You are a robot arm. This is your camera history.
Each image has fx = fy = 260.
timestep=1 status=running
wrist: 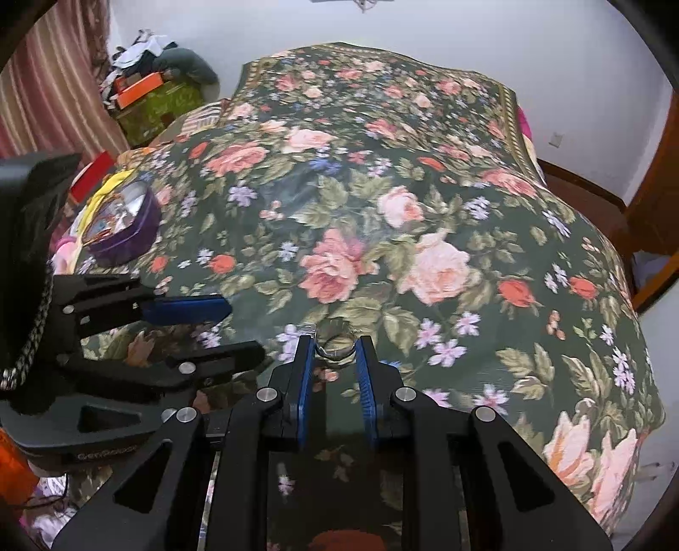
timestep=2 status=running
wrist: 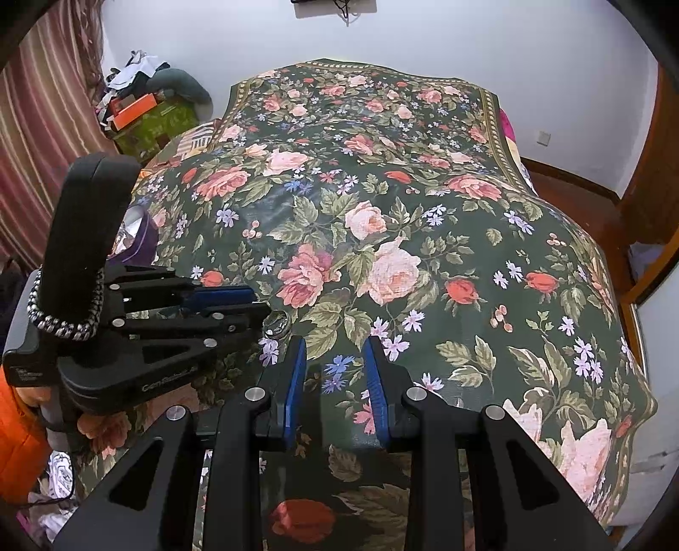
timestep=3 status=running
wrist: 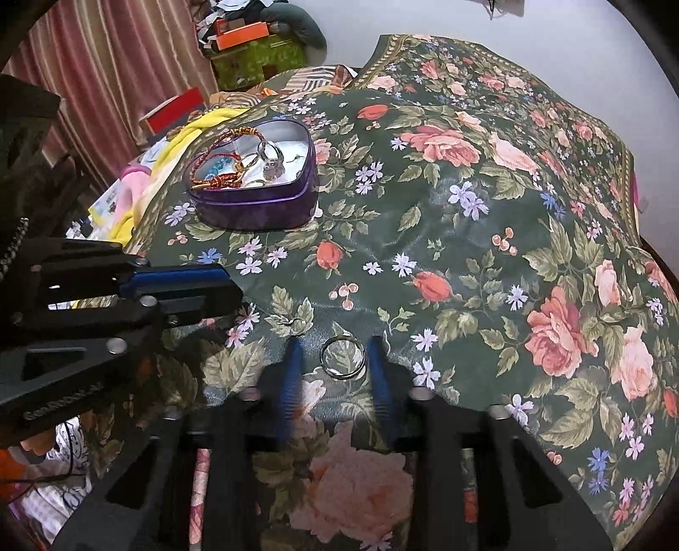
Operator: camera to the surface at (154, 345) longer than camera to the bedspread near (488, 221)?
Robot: nope
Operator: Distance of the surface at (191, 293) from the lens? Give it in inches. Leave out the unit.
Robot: 4.1
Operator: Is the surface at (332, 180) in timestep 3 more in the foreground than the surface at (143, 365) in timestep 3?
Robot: nope
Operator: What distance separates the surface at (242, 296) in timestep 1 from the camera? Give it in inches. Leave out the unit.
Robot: 6.9
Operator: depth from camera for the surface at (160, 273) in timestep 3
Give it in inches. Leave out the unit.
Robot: 4.1
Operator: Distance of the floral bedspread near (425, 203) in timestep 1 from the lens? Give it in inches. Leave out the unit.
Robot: 7.3
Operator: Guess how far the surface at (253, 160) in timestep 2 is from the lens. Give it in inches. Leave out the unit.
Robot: 11.0
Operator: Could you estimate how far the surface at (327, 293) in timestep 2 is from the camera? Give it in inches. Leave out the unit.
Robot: 7.1
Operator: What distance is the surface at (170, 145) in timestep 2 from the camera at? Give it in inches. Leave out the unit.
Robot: 36.5
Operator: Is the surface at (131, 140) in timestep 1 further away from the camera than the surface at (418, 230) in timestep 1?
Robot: yep
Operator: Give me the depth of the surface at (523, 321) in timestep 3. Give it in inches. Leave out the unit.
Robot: 4.9
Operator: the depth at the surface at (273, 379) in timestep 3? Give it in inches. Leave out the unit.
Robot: 3.5
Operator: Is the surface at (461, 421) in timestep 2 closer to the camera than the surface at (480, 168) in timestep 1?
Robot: yep
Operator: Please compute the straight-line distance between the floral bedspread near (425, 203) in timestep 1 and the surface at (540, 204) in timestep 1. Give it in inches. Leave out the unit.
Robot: 3.9
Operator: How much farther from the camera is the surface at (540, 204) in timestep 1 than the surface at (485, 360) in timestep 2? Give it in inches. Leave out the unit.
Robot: 2.1
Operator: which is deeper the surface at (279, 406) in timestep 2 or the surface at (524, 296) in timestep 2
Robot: surface at (524, 296) in timestep 2
